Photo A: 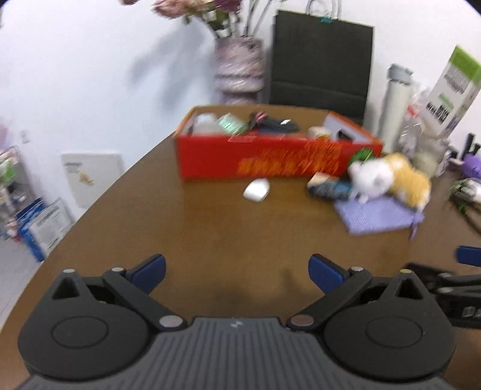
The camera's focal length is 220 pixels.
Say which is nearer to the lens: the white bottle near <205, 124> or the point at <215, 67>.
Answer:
The white bottle near <205, 124>.
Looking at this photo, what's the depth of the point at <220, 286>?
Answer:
0.182m.
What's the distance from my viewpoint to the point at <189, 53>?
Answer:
0.568m.
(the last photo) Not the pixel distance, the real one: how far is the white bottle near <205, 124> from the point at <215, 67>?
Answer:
0.248m.
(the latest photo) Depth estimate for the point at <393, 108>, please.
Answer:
0.410m.
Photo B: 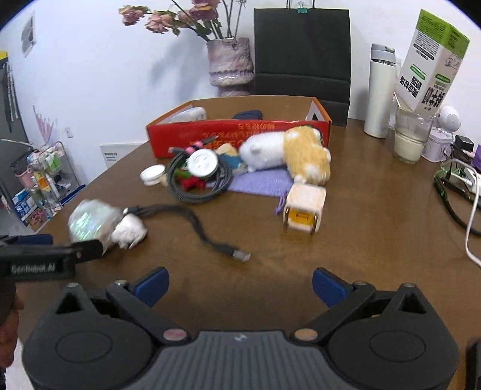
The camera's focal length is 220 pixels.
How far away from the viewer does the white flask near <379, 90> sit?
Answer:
0.373m.
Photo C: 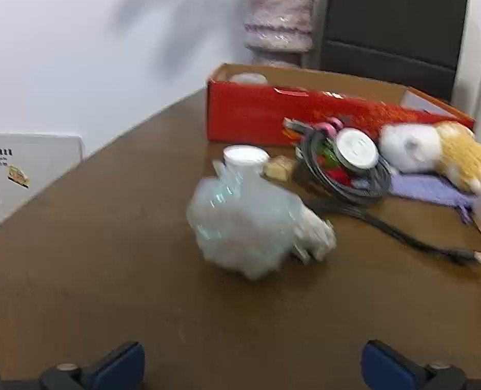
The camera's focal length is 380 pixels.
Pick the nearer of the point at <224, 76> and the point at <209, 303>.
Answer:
The point at <209, 303>.
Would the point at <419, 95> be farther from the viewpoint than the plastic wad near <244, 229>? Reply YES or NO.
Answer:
YES.
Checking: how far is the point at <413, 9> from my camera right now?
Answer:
0.578m.
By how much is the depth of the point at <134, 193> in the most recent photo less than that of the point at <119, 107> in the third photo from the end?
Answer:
0.388m.
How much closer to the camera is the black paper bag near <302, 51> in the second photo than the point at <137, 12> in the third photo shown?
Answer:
0.360m.
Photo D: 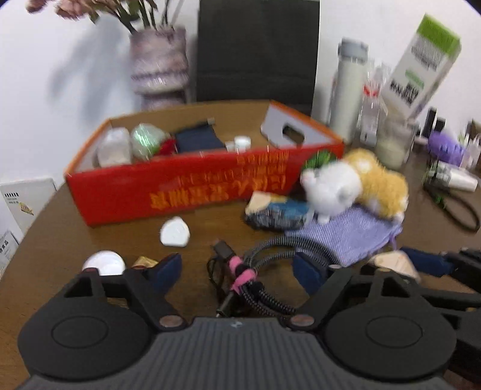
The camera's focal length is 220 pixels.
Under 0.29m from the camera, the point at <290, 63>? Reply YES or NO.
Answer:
NO.
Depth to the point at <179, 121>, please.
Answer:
0.390m.
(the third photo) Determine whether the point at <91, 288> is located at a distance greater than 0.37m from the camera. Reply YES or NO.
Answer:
NO.
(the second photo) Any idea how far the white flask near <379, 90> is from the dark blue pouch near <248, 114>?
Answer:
0.313m.
